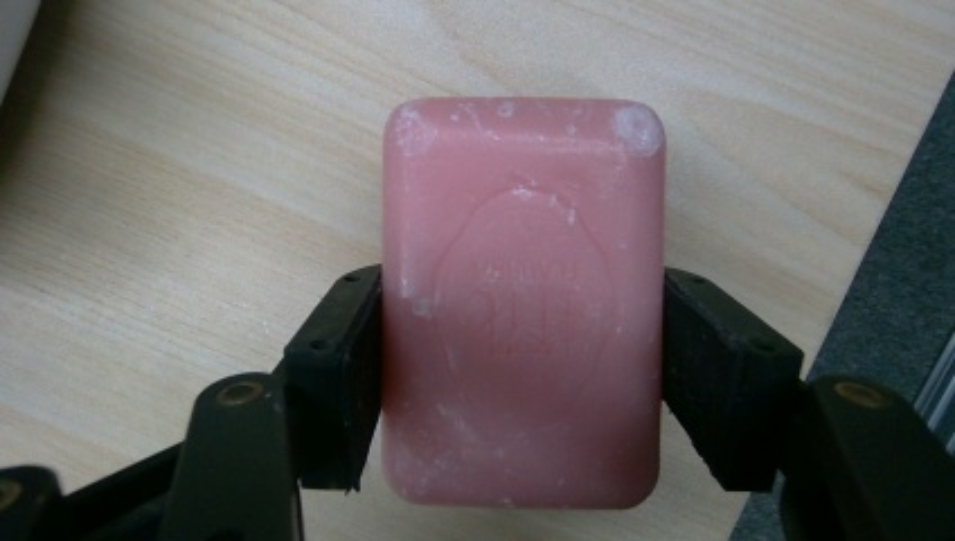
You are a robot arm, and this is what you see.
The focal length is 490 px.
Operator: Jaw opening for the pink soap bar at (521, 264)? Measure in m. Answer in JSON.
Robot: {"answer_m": 0.045}
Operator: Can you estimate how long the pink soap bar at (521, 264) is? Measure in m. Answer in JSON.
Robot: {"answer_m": 0.065}
